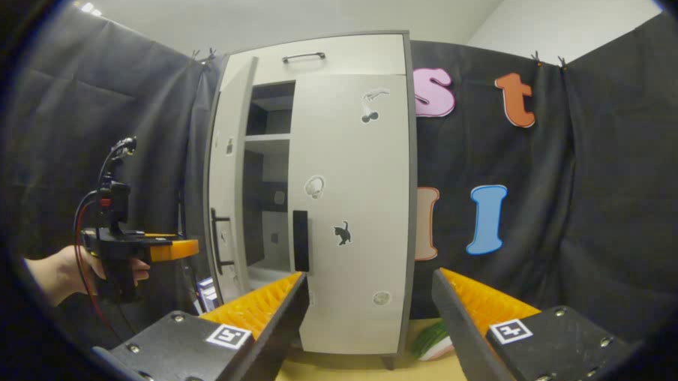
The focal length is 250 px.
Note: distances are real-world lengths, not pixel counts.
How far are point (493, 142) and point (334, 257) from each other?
77.5 cm

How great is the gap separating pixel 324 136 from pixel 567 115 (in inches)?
44.73

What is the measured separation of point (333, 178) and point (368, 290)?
0.946 feet

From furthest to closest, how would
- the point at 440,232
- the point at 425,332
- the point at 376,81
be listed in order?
the point at 440,232
the point at 425,332
the point at 376,81

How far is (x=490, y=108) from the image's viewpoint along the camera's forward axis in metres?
0.776

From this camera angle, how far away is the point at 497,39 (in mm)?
1360

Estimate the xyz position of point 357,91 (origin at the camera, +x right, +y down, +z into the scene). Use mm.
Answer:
(36, -241, 477)

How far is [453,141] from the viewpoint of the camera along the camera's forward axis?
31.96 inches

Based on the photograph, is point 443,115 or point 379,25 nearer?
point 443,115

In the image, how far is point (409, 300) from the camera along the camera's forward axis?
48.3cm

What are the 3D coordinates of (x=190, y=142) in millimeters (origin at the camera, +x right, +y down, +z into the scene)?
(-764, -258, 1029)

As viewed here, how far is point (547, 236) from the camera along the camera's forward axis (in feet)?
2.455

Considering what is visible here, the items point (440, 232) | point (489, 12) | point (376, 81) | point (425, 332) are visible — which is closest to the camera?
point (376, 81)

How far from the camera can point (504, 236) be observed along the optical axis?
0.794 m

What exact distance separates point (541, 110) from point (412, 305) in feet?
3.712

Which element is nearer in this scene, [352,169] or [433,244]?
[352,169]

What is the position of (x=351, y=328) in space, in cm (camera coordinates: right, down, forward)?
(1.9, 38.1, 49.7)

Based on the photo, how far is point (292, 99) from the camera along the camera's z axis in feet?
2.405

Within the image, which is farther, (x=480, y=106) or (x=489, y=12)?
(x=489, y=12)

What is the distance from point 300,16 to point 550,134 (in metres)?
2.317

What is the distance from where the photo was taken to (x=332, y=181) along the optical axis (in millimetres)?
489

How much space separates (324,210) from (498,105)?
85.4 cm

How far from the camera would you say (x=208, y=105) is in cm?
103.9
